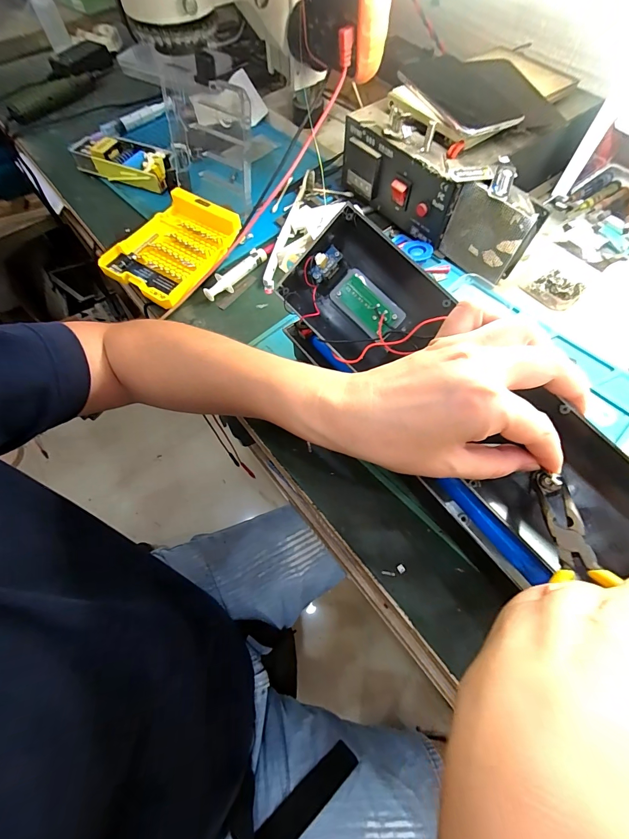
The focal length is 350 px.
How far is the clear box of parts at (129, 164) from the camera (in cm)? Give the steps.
Endpoints: (69, 148), (174, 175)
Physical span ≈ 14.7 cm
Apparent span = √((174 − 69)² + (175 − 148)²) = 108 px
Distance from the camera = focal length × physical span / apparent span = 350 × 14.7 / 108 = 47.6 cm
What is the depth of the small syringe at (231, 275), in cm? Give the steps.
Endpoints: (204, 296), (267, 254)
Physical span ≈ 8.6 cm
Apparent span = √((267 − 204)² + (296 − 254)²) = 76 px
Distance from the camera = focal length × physical span / apparent span = 350 × 8.6 / 76 = 39.6 cm
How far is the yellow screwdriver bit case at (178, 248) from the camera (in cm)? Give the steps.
Endpoints: (133, 287), (219, 205)
Physical span ≈ 13.6 cm
Apparent span = √((219 − 133)² + (287 − 205)²) = 119 px
Distance from the camera = focal length × physical span / apparent span = 350 × 13.6 / 119 = 40.0 cm
